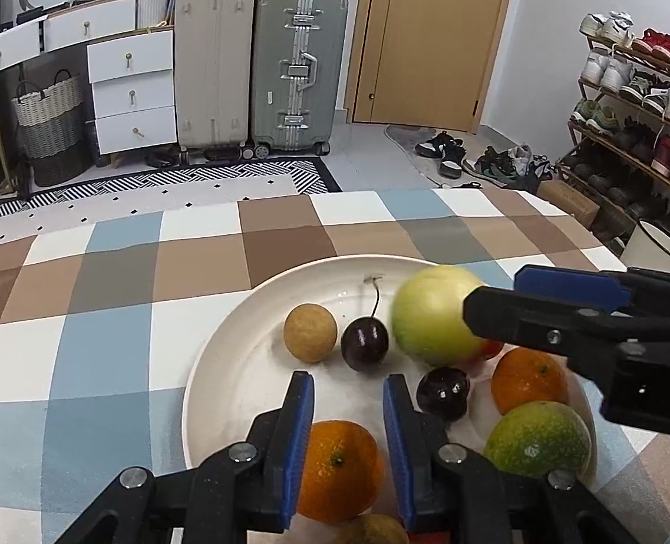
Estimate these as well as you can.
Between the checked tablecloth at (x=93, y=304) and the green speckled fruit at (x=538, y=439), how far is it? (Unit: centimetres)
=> 31.2 centimetres.
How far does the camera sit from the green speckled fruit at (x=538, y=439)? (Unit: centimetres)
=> 13.5 centimetres.
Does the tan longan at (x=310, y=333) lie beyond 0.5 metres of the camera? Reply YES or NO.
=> NO.
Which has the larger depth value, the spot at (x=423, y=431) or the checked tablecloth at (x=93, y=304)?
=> The checked tablecloth at (x=93, y=304).
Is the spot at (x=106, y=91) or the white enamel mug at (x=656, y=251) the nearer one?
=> The white enamel mug at (x=656, y=251).
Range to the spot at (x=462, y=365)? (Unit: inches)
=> 8.8 inches.
